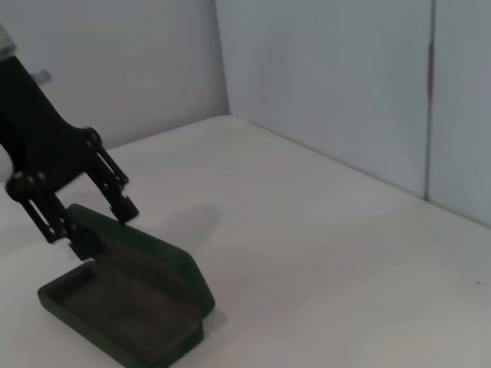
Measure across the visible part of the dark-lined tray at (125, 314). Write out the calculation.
Actual size ≈ 10.1 cm
Opposite edges: (100, 349), (152, 236)
Apparent size = √((152 - 100)² + (349 - 236)²) = 124 px
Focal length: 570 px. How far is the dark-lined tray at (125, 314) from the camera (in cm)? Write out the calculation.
Depth = focal length · actual size / apparent size = 570 · 10.1 / 124 = 46.4 cm
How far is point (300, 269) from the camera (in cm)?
53.4
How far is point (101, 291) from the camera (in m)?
0.527
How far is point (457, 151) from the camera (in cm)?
53.9
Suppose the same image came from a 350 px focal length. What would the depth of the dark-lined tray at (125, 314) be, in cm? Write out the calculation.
Depth = focal length · actual size / apparent size = 350 · 10.1 / 124 = 28.5 cm
